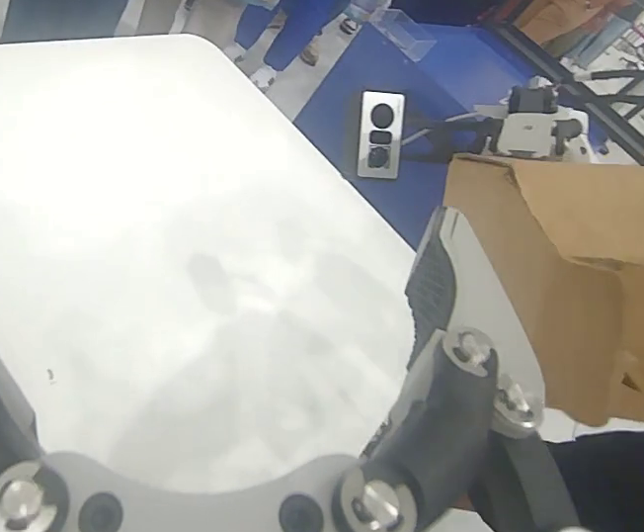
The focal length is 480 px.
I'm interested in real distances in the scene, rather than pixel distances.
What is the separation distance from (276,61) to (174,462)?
2004 millimetres

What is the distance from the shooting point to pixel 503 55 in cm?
121.8

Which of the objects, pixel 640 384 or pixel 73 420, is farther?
pixel 73 420

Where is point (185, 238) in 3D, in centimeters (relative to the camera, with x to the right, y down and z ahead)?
(-14.3, -2.7, 49.0)

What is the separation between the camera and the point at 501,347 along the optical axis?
0.340 feet

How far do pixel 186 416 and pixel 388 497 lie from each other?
1.172 ft

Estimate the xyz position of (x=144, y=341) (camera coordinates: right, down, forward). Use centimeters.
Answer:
(-15.1, 6.7, 40.1)

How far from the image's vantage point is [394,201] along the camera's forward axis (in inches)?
33.82

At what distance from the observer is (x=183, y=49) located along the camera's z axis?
2.250 ft

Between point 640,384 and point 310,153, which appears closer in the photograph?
point 640,384

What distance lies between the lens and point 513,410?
9.5 cm

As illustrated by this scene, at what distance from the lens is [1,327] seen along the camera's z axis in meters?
0.33

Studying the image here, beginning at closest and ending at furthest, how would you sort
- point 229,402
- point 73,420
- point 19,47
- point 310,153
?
1. point 73,420
2. point 229,402
3. point 19,47
4. point 310,153

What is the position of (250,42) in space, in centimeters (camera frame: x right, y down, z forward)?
(-30.6, -102.3, 204.7)

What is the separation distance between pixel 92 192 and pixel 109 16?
0.95 metres

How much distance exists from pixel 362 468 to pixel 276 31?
2.48 meters

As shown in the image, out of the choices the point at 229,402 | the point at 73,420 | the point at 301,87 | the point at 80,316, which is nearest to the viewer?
the point at 73,420

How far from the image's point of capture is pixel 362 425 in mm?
501

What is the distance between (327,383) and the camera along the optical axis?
1.651 ft

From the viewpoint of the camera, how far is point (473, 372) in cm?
9.2

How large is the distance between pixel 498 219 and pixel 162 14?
1463mm

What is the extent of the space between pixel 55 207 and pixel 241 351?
0.742 ft

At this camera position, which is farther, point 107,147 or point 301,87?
point 301,87
